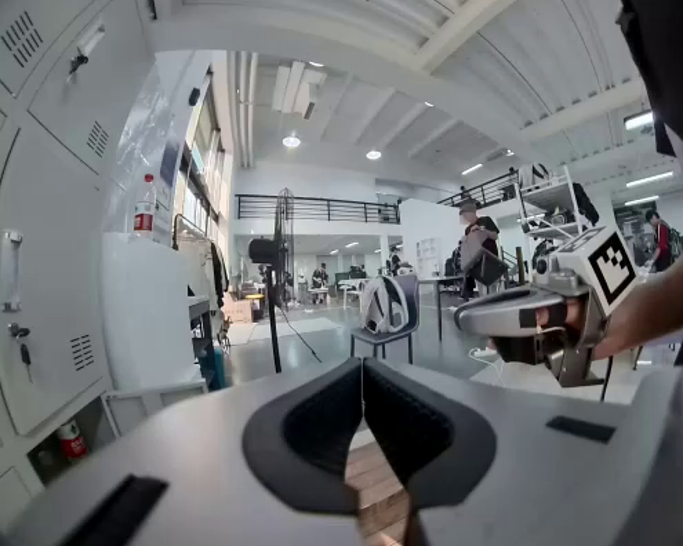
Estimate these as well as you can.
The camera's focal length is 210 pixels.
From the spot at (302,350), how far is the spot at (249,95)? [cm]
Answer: 518.8 cm
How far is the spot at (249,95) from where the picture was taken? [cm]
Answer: 349.8 cm
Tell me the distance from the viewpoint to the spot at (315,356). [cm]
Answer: 225.9 cm
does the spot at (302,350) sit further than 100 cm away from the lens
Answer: Yes
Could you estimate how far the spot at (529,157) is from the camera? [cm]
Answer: 209.4 cm
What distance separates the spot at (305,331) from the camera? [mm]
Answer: 3384 mm
